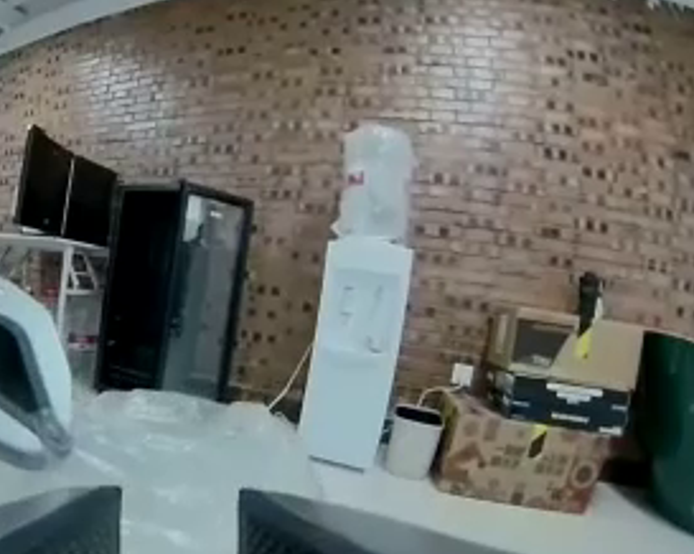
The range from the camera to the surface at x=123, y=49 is 203 cm.
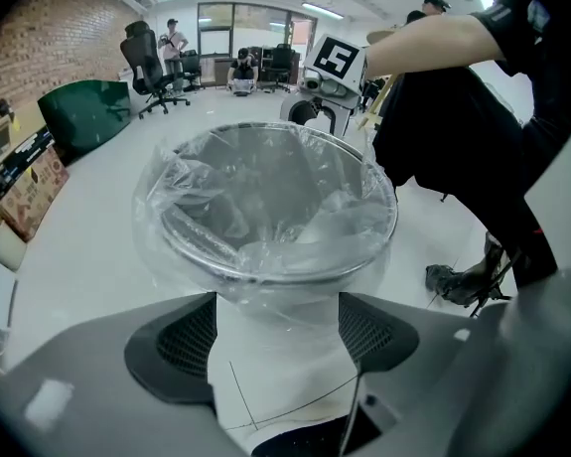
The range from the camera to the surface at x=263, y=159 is 22 cm.
